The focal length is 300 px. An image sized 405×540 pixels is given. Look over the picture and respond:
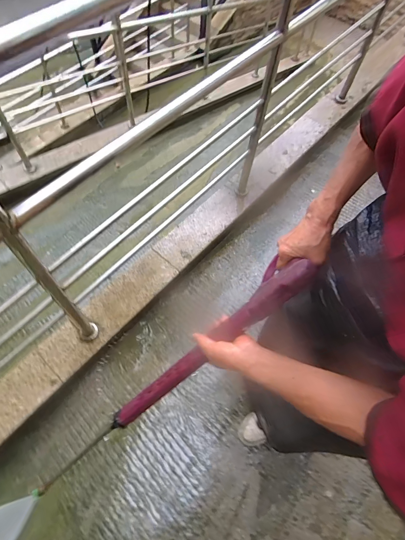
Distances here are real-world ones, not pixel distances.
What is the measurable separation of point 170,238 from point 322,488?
3.549ft

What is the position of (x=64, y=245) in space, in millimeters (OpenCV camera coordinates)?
(-862, -156, 1864)

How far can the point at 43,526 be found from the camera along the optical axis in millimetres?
978

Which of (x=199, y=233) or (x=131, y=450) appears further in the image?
(x=199, y=233)

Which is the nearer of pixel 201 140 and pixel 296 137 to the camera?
pixel 296 137

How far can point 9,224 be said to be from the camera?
583 mm

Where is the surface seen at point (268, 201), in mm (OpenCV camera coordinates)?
(381, -392, 1716)

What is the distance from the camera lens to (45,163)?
6.571ft

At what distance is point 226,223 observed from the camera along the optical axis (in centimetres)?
137.8

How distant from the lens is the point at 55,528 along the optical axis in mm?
972

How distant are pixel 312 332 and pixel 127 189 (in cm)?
193.6

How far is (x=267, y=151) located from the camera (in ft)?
5.266

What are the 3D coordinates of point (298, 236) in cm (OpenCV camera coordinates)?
(15.9, -5.5, 49.6)

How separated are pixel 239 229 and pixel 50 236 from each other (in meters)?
1.141

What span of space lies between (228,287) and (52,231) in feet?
3.840

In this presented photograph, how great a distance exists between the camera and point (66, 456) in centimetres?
107.2

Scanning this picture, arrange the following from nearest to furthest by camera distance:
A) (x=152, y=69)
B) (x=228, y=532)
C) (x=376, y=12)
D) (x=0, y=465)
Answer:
(x=228, y=532)
(x=0, y=465)
(x=376, y=12)
(x=152, y=69)

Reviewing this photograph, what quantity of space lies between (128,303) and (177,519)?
0.746 meters

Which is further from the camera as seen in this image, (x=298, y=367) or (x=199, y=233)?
(x=199, y=233)

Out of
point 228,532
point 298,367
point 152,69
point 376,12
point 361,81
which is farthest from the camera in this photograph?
point 152,69

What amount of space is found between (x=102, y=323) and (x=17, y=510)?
0.588 metres

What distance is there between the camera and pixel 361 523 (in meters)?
0.953

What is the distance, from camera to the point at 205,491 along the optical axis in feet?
3.289
